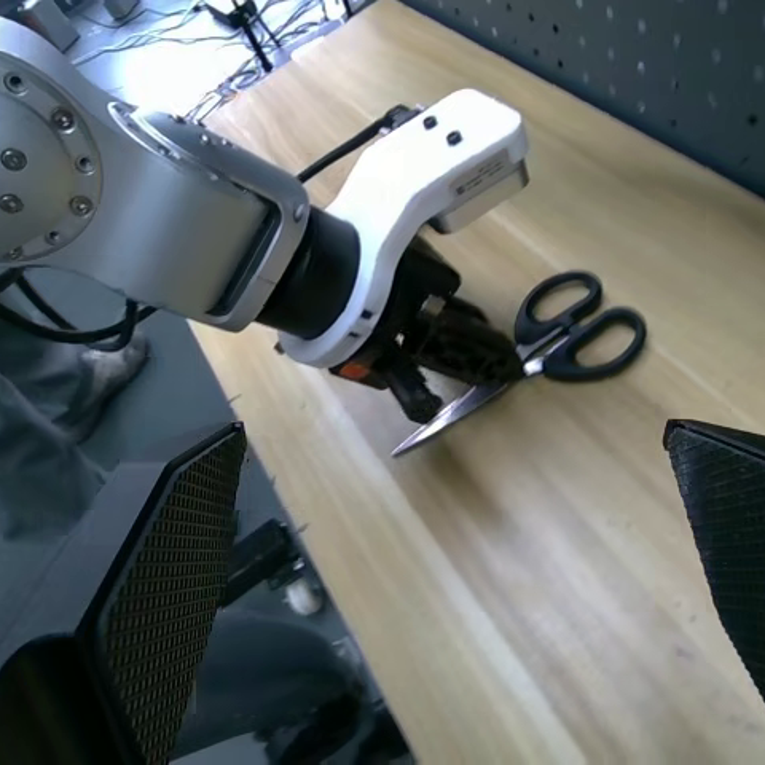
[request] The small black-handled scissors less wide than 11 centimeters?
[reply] Yes.
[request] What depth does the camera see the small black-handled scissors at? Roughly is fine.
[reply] 31 centimeters.
